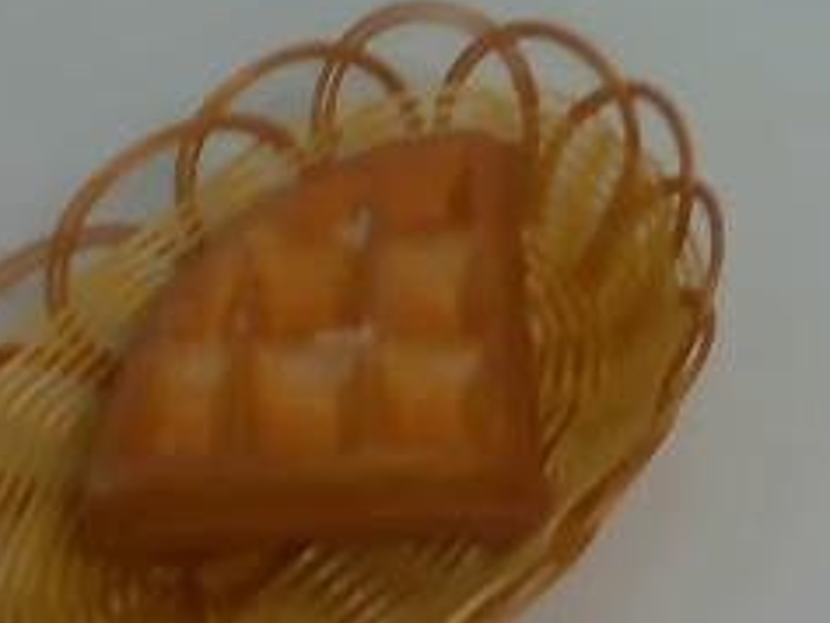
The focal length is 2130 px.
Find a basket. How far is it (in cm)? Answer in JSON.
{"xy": [628, 138], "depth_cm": 42.2}
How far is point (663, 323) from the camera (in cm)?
40.7
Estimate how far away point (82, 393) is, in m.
0.402
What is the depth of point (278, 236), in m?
0.396
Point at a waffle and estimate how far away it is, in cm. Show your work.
Location: (337, 358)
Opposite edges: (125, 353), (528, 331)
Apparent size = sqrt((528 - 125)**2 + (353 - 331)**2) = 404 px
Actual size ~ 7.2 cm
Depth = focal length * actual size / apparent size = 2130 * 7.2 / 404 = 38.0 cm
